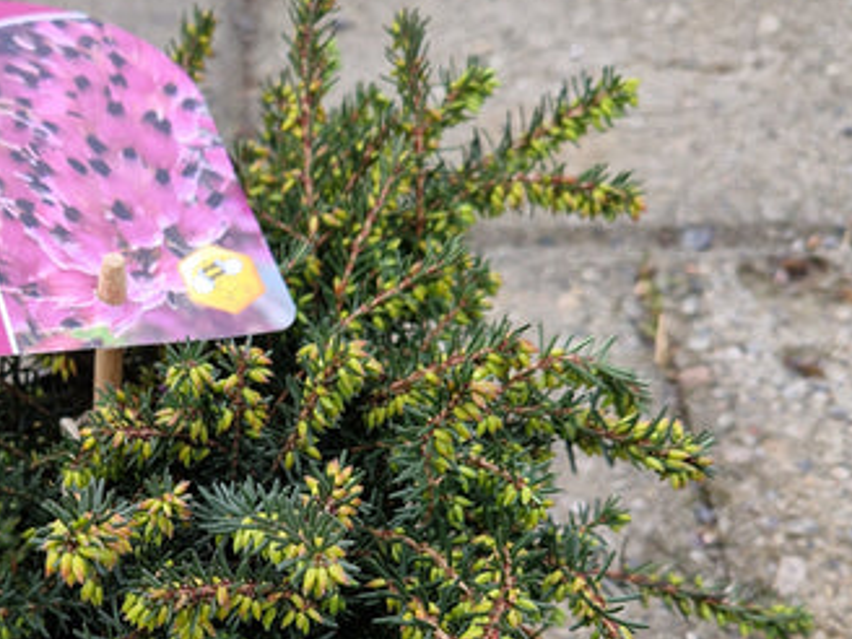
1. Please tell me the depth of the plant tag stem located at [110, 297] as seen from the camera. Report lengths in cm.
29.1 centimetres.
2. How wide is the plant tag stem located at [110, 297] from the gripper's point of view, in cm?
0.4 centimetres.
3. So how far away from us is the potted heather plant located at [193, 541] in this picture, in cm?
30.7 centimetres.
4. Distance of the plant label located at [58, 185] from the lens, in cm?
30.4 centimetres.
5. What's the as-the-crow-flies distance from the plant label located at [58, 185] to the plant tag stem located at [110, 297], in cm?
2.5 centimetres.
